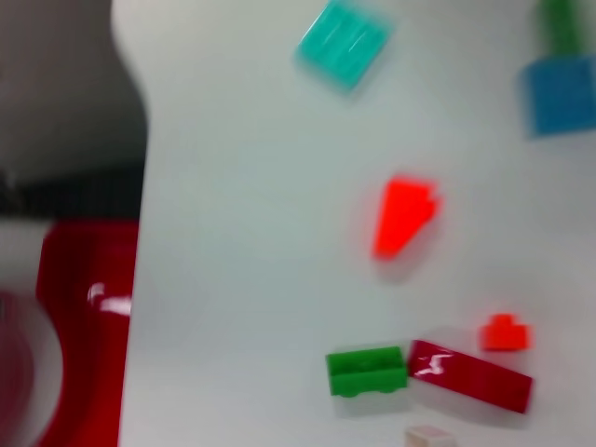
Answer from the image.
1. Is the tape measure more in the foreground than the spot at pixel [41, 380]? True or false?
This photo doesn't show any tape measure.
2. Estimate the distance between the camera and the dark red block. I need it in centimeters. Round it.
About 23 centimeters.
